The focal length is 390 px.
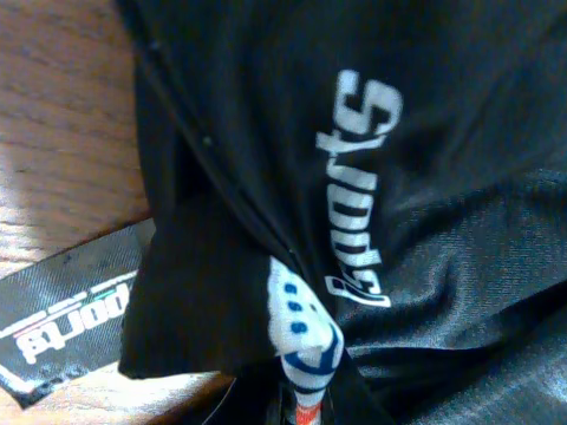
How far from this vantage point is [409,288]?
8.9cm

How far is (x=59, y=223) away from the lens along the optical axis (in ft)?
0.236

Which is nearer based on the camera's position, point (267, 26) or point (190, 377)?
point (267, 26)

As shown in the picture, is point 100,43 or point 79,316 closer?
point 100,43

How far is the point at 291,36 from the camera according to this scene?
2.47 inches

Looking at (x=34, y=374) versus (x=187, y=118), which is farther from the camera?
(x=34, y=374)

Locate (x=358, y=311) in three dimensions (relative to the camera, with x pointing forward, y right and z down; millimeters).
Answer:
(92, 18, 24)

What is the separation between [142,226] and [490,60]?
7.2cm

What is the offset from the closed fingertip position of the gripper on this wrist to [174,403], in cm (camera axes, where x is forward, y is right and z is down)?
(0.7, -3.2, 1.6)

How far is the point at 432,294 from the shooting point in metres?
0.091

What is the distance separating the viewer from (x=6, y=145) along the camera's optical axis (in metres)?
0.064

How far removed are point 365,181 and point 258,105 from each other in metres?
0.025

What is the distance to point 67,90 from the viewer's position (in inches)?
2.42

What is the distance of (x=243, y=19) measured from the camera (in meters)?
0.061

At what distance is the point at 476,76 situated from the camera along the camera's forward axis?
0.068 m

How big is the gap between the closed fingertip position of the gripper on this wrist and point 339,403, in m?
0.037

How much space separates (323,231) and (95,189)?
1.73 inches

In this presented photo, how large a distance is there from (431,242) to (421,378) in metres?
0.049

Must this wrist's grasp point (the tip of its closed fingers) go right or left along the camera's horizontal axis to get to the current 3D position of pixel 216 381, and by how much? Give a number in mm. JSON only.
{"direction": "left", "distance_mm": 21}

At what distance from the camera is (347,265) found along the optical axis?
0.083 meters

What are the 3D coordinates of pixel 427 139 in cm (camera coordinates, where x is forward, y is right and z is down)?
(7.3, 2.8, -1.4)

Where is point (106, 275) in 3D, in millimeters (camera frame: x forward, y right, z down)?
(79, -36, 13)

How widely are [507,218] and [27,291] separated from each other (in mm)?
102
